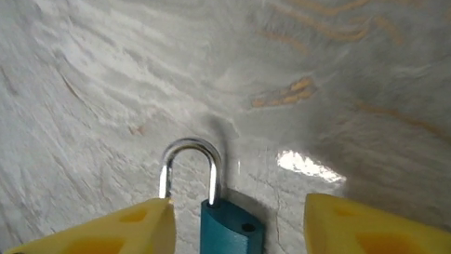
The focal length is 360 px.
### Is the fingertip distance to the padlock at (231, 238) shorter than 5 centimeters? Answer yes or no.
yes

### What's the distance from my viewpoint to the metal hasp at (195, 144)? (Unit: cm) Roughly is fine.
13 centimeters

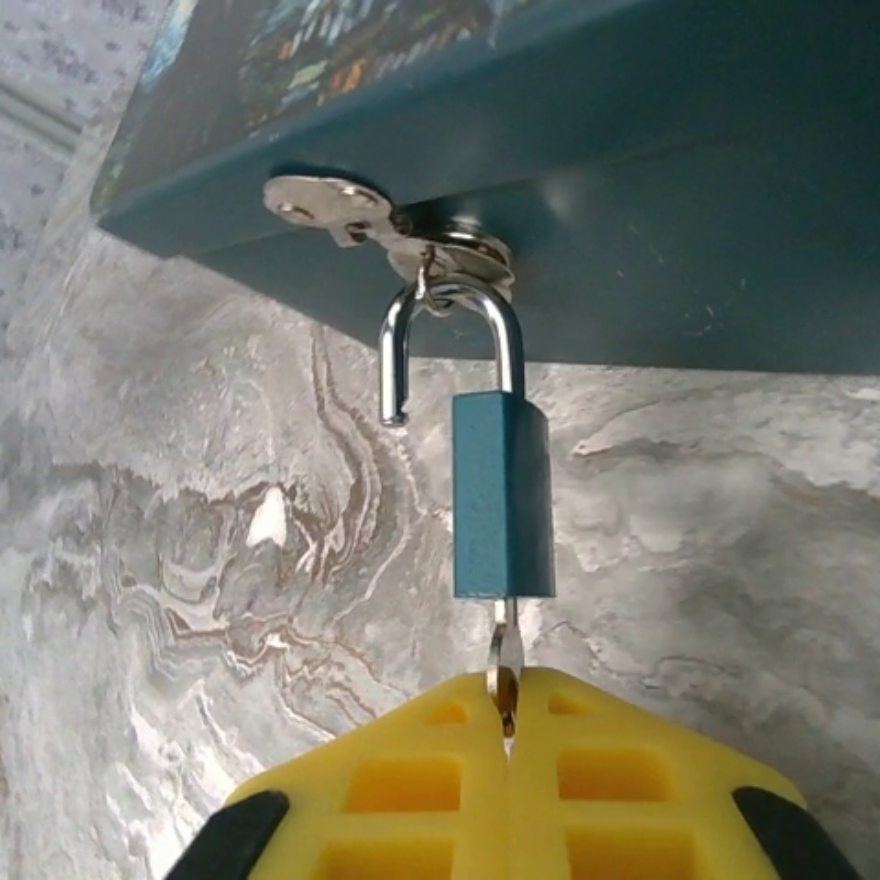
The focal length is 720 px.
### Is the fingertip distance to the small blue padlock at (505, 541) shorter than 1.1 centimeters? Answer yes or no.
no

